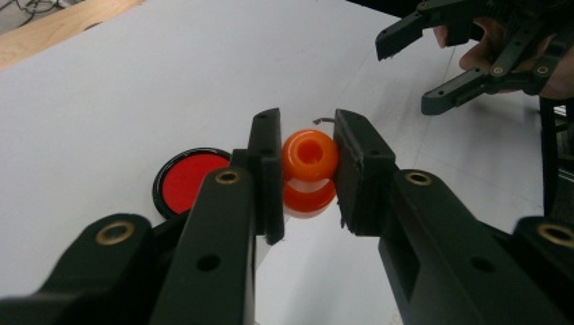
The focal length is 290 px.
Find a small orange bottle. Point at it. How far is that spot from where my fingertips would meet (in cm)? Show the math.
Where the fingertips would meet: pixel (300, 149), depth ≈ 10.8 cm
Small orange bottle: pixel (309, 153), depth ≈ 10.7 cm
Ahead = object depth − fingertip depth = 10.7 − 10.8 = -0.1 cm
Right of the fingertips ≈ 0.3 cm
Down from the fingertips ≈ 0.1 cm
Total distance = √(ahead² + right² + down²) = √((-0.1)² + 0.3² + 0.1²) = 0.3 cm
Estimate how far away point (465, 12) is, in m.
0.23
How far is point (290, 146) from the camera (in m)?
0.10
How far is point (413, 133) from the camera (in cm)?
28.5
